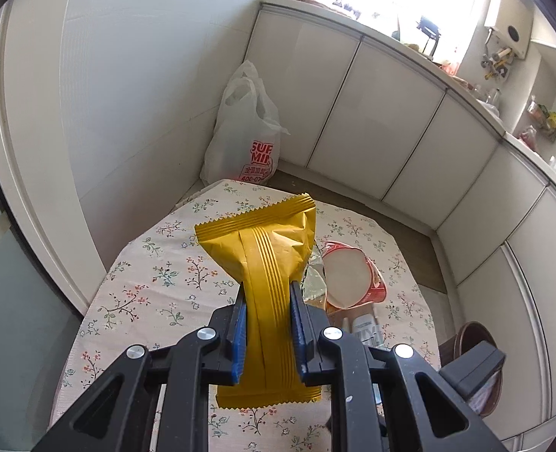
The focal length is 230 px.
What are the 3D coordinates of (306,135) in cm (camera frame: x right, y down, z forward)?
(12.1, -37.8, 92.6)

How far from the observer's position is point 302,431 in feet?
0.675

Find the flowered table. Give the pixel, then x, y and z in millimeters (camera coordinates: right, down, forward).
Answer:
(153, 277), at (-179, 74, 296)

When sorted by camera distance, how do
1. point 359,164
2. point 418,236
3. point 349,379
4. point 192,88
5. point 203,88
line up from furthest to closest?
point 418,236, point 359,164, point 203,88, point 192,88, point 349,379

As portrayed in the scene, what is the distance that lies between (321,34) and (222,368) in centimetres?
96.2

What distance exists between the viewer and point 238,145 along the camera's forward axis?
30.36 inches

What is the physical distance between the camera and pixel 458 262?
84.3 centimetres

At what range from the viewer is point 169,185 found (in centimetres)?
65.0

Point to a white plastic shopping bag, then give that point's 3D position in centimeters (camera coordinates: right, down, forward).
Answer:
(244, 133), at (-11.3, -31.5, 74.9)

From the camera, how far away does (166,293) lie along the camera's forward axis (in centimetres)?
28.8

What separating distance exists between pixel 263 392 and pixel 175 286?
24.9 centimetres

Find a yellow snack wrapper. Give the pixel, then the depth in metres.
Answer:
(263, 255), 0.114 metres

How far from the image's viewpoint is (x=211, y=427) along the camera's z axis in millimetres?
184

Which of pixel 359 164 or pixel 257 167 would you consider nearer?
pixel 257 167

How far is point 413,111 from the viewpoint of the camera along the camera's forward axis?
2.453 feet

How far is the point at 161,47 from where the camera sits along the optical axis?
314 mm

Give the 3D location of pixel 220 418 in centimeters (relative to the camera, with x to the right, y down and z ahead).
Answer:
(-6.4, 22.1, 19.6)

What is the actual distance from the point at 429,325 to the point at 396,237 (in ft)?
2.296

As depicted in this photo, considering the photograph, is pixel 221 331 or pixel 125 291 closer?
pixel 221 331
